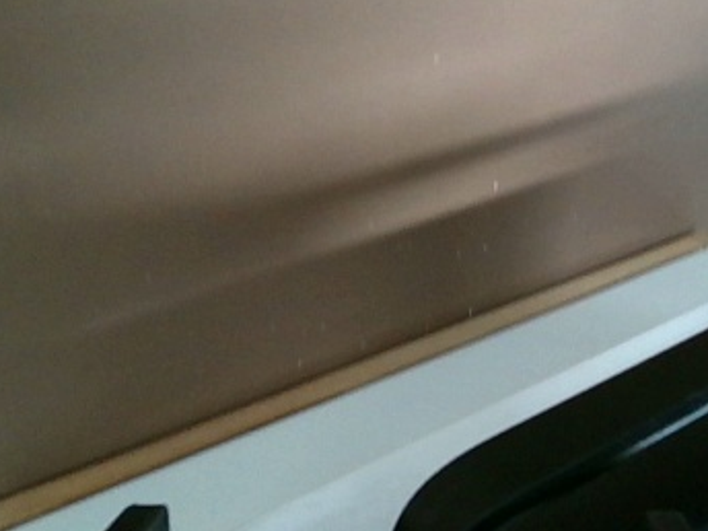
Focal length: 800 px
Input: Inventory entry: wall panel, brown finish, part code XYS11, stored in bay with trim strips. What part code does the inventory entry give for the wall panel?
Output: The part code given for the wall panel is XYS11.
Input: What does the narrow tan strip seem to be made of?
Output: It seems to be made of wood.
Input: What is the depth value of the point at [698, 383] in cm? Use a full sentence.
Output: The photo places the point at [698, 383] at a depth of 15.1 cm.
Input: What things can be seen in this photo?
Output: A brownish, slightly shiny panel, a tan strip along its lower edge, a white surface, and black objects at the bottom are in view.
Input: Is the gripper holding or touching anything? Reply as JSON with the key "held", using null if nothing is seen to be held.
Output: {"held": null}
